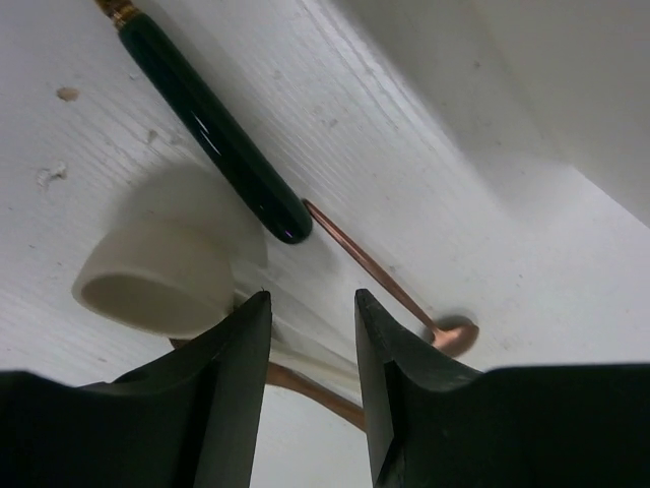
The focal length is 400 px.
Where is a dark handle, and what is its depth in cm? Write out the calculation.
Pixel: (231, 149)
Endpoints: (128, 22), (303, 239)
Apparent size = √((303 − 128)² + (239 − 22)²) = 279 px
Physical size ≈ 8.1 cm
Distance = focal length × physical size ÷ apparent size = 400 × 8.1 ÷ 279 = 11.6 cm
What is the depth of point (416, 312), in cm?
18.9
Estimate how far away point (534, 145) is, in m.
0.152
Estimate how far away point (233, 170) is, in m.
0.125
